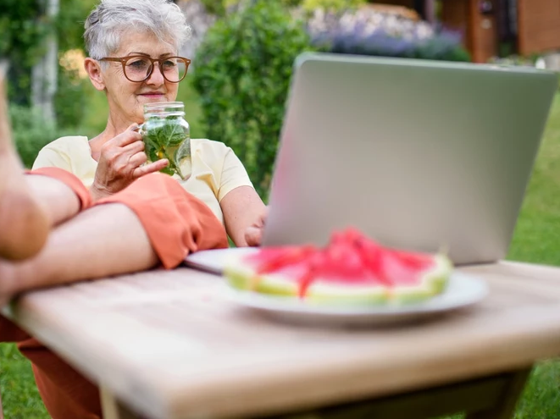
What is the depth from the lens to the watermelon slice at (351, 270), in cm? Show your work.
Opposite edges: (228, 265), (451, 273)
Physical span across the view ≈ 26.4 cm
Apparent span = √((451 - 228)² + (273 - 265)²) = 223 px
Focal length ≈ 730 px
Depth = focal length · physical span / apparent span = 730 · 26.4 / 223 = 86.4 cm
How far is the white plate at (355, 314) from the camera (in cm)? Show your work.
Opposite edges: (234, 302), (488, 288)
Physical span across the view ≈ 28.7 cm
Apparent span = √((488 - 234)² + (302 - 288)²) = 254 px
Depth = focal length · physical span / apparent span = 730 · 28.7 / 254 = 82.5 cm
